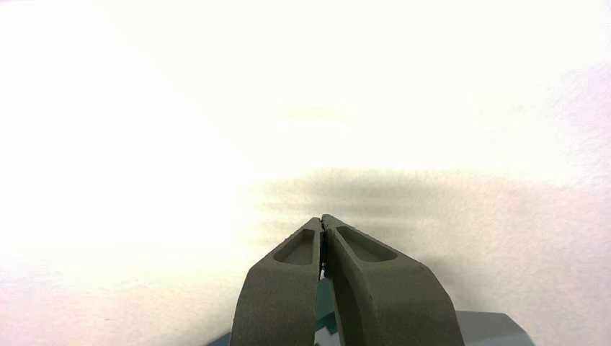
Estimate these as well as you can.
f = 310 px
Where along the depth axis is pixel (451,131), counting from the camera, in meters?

The distance from the camera to pixel (451,131) is 0.254m.

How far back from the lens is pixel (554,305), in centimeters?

Looking through the camera, pixel (554,305) is about 23.2cm away.

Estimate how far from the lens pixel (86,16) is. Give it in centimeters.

The camera is separated from pixel (86,16) by 32.0cm.

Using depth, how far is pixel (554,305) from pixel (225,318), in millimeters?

The distance from pixel (554,305) to pixel (225,318) is 267mm.

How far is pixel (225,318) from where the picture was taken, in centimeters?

In camera coordinates, pixel (225,318) has a depth of 27.4cm.

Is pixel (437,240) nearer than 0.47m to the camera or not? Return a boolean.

True

